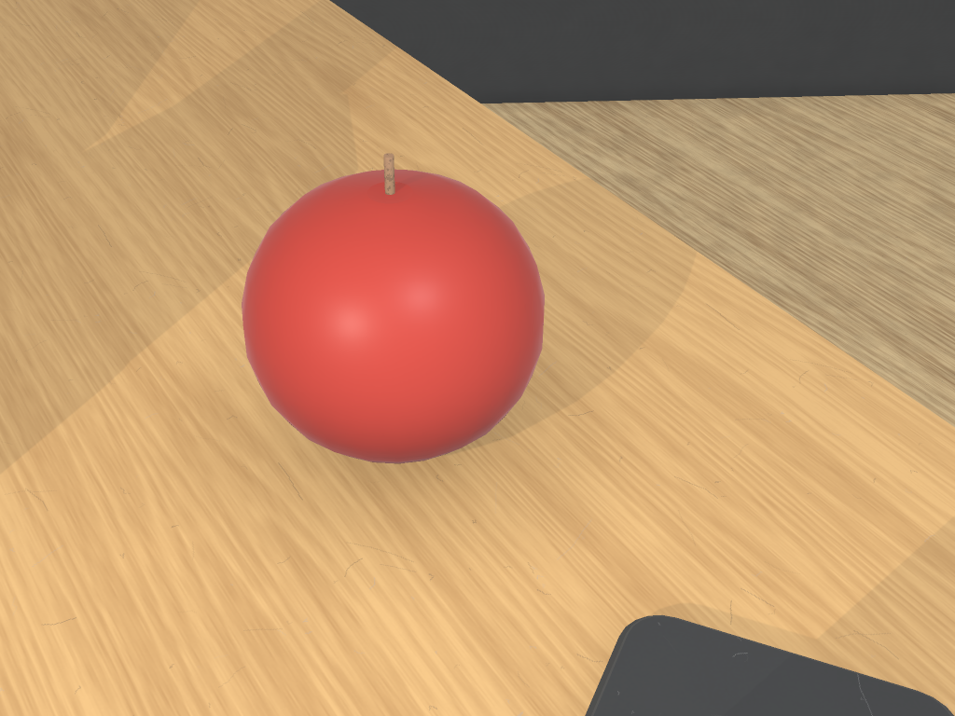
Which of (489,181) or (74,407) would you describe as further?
(489,181)

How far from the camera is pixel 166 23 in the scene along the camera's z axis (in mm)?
602

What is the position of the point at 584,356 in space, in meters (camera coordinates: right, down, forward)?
(0.032, 0.000, 0.386)

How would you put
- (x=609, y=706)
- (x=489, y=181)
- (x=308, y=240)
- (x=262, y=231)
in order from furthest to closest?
(x=489, y=181) > (x=262, y=231) > (x=308, y=240) > (x=609, y=706)

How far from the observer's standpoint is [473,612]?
301 millimetres

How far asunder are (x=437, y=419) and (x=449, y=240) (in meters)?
0.044

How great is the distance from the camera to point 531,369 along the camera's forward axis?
12.84 inches

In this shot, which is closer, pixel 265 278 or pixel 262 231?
pixel 265 278

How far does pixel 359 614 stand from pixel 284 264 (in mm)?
86

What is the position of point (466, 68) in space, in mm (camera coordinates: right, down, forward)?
(-23, -613, 2689)

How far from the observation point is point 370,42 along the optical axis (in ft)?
1.920

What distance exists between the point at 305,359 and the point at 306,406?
0.013 metres

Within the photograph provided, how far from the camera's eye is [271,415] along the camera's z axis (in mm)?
361

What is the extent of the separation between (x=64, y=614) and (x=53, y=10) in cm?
40.4

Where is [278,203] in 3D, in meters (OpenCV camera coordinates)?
(-0.072, -0.056, 0.461)

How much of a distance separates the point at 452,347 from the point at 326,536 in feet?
0.200

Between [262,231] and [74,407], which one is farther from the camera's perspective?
[262,231]

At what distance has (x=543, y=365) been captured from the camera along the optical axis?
15.03 inches

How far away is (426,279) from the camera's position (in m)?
0.300

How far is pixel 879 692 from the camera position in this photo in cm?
27.3

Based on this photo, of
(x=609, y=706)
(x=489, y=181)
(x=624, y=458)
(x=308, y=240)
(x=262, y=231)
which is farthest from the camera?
(x=489, y=181)

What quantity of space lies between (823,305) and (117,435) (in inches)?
74.13

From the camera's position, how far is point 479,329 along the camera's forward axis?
1.000ft
